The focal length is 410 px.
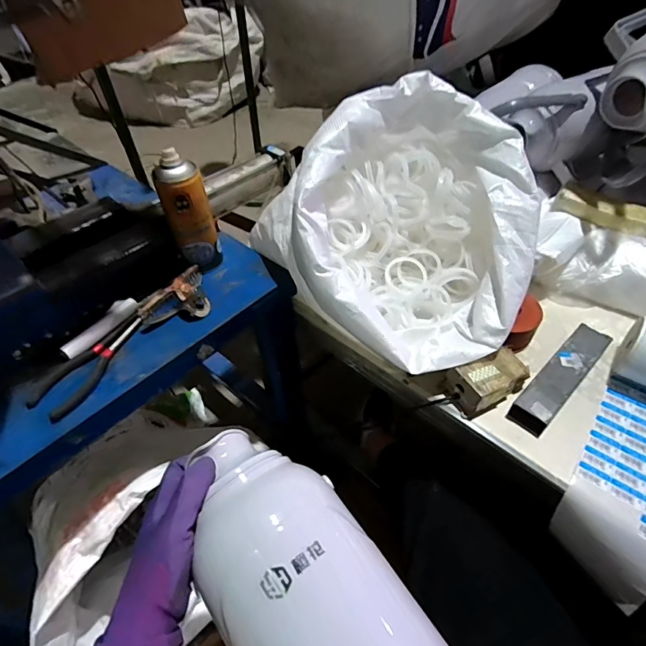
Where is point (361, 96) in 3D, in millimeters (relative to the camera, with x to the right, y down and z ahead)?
(54, -314, 576)

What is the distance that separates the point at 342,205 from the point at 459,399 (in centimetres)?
32.0

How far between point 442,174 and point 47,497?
959 mm

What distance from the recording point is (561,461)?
0.496 meters

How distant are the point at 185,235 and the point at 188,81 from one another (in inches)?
91.57

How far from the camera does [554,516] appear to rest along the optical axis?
0.500 meters

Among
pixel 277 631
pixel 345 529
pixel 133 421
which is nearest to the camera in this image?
pixel 277 631

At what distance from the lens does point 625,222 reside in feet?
2.185

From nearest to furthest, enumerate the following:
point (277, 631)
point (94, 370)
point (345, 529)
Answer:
point (277, 631) < point (345, 529) < point (94, 370)

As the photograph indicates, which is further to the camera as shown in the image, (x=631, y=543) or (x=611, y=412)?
(x=611, y=412)

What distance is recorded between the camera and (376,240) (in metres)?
0.644

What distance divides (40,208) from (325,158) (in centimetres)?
60.9

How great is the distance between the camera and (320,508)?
375mm

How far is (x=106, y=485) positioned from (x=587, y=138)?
0.963 m

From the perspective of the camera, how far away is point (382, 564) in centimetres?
35.8

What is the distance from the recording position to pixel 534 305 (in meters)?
0.607

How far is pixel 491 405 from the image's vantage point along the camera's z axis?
544mm

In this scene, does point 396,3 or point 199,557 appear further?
point 396,3

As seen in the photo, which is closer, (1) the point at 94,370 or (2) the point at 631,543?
(2) the point at 631,543

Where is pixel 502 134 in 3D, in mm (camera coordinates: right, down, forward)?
(248, -259, 565)

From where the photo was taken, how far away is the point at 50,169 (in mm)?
1870

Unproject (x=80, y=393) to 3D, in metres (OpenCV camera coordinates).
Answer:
(-0.299, 0.088, 0.510)

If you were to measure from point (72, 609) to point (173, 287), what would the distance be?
22.25 inches
